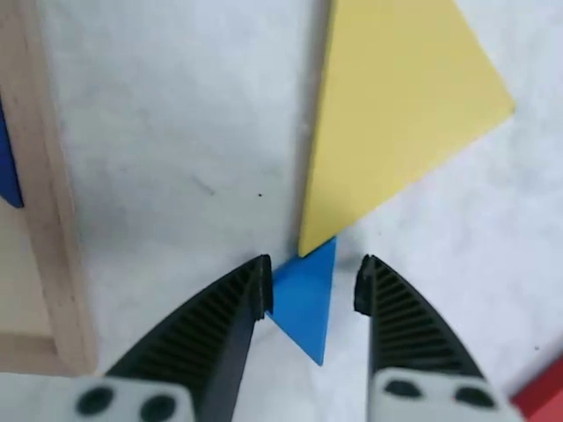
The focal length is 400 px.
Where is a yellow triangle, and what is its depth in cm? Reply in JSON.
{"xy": [397, 115], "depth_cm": 9.6}
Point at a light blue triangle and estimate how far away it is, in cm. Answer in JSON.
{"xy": [304, 299], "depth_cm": 11.7}
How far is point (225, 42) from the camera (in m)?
0.098
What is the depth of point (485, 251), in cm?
11.6
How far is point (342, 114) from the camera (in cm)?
9.6
